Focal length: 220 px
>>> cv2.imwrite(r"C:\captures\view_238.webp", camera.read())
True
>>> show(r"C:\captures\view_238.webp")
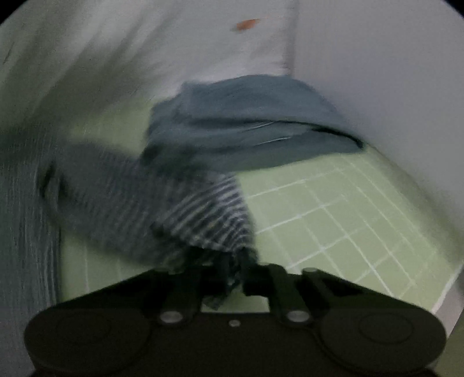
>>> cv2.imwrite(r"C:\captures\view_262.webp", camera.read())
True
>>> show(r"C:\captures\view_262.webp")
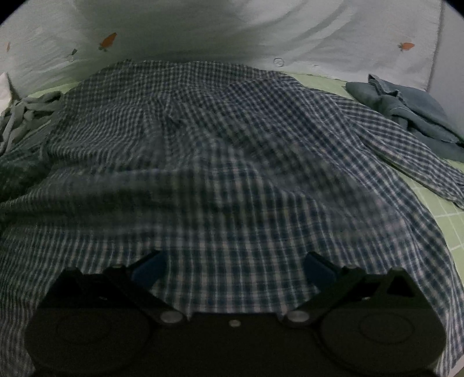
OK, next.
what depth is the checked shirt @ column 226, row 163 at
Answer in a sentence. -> Judging by eye, the checked shirt @ column 226, row 163 is 8.1 inches from the camera.
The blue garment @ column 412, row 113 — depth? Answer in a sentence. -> In camera coordinates, the blue garment @ column 412, row 113 has a depth of 9.8 inches.
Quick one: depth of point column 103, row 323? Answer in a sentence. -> Point column 103, row 323 has a depth from the camera of 1.8 inches.
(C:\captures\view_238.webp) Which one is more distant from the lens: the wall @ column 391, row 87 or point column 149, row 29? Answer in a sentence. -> Given the wall @ column 391, row 87 and point column 149, row 29, the farther one from the lens is point column 149, row 29.
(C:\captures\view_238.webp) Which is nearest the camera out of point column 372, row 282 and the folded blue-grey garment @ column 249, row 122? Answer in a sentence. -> Of point column 372, row 282 and the folded blue-grey garment @ column 249, row 122, the shallower in depth is point column 372, row 282.
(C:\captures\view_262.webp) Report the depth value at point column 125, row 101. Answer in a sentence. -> Measured from the camera, point column 125, row 101 is 12.5 inches away.
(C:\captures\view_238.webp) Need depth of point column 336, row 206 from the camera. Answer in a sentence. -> The distance between the lens and point column 336, row 206 is 9.5 inches.
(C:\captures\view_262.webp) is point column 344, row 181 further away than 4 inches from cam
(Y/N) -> Y
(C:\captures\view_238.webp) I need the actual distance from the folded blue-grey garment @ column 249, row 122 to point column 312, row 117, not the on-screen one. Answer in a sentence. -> The direct distance between the folded blue-grey garment @ column 249, row 122 and point column 312, row 117 works out to 3.8 inches.
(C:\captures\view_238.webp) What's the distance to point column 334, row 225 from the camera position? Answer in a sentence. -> Point column 334, row 225 has a depth from the camera of 8.8 inches.
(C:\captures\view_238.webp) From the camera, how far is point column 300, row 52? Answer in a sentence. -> The distance from the camera to point column 300, row 52 is 17.0 inches.
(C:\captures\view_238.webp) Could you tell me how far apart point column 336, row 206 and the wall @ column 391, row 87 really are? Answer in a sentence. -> The segment joining point column 336, row 206 and the wall @ column 391, row 87 has a length of 9.8 inches.
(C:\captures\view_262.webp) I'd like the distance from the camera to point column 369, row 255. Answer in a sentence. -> Point column 369, row 255 has a depth from the camera of 5.8 inches.
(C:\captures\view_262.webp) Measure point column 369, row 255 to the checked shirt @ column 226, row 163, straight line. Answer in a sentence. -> Between point column 369, row 255 and the checked shirt @ column 226, row 163, the distance is 6.0 inches.
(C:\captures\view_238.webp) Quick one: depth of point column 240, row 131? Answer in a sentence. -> The camera sees point column 240, row 131 at a depth of 10.4 inches.
